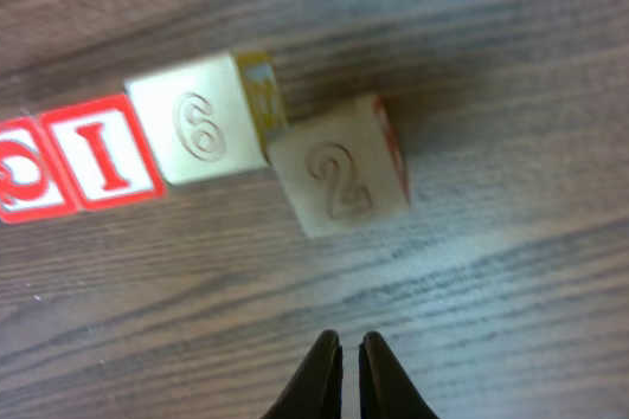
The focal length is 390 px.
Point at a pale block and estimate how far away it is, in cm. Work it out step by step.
Pixel: (337, 161)
Edge pixels: (285, 192), (398, 148)
Size in the image = √((398 - 285)² + (192 - 148)²) = 121 px
Physical size ≈ 3.2 cm
Depth = focal length · physical size / size in the image = 390 · 3.2 / 121 = 10.3 cm
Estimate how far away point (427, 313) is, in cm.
15.0
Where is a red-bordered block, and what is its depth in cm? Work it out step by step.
Pixel: (97, 140)
Edge pixels: (82, 105), (125, 205)
Size in the image = √((125 - 82)² + (205 - 105)²) = 109 px
Physical size ≈ 2.9 cm
Depth = focal length · physical size / size in the image = 390 · 2.9 / 109 = 10.4 cm
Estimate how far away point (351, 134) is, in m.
0.096
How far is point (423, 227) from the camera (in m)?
0.136
